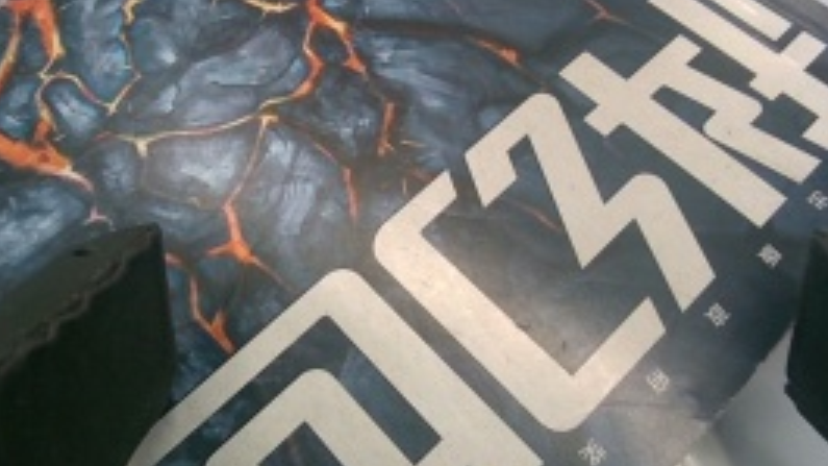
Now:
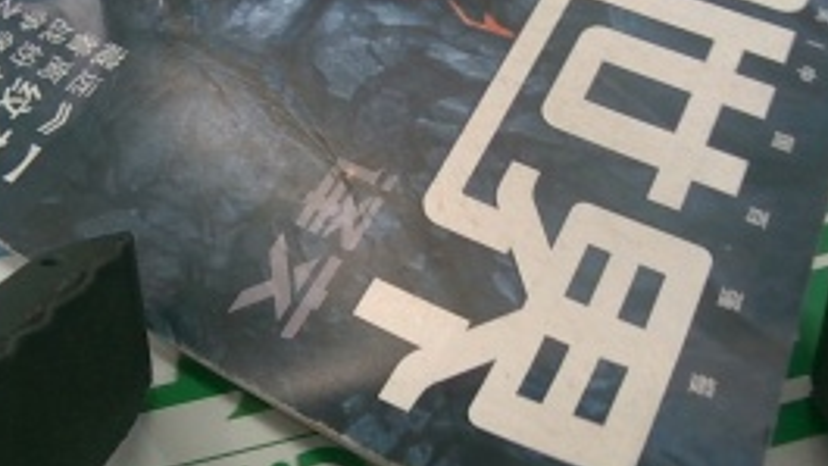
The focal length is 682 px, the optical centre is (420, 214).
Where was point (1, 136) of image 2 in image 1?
out of view
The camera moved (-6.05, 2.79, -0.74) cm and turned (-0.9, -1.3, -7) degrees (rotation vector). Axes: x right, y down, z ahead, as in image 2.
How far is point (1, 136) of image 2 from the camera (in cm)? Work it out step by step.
In image 1: out of view, so can't triangulate
Depth ≈ 9.6 cm
